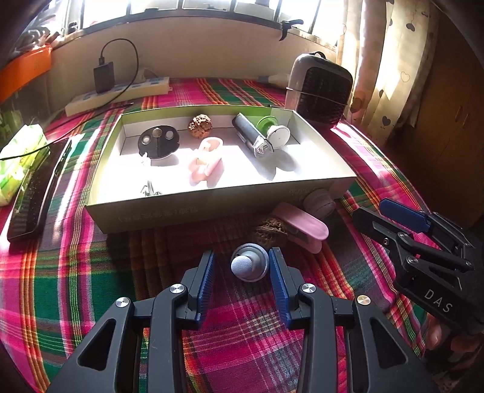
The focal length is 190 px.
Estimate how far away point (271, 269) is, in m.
0.10
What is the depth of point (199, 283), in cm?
8.2
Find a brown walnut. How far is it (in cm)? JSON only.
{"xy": [271, 231], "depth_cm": 12.5}
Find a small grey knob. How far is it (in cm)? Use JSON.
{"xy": [250, 266], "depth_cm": 10.6}
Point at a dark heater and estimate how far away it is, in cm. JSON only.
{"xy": [321, 91], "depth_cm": 24.9}
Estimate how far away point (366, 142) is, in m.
0.35
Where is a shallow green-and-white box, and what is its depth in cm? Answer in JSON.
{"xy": [212, 199], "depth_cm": 12.7}
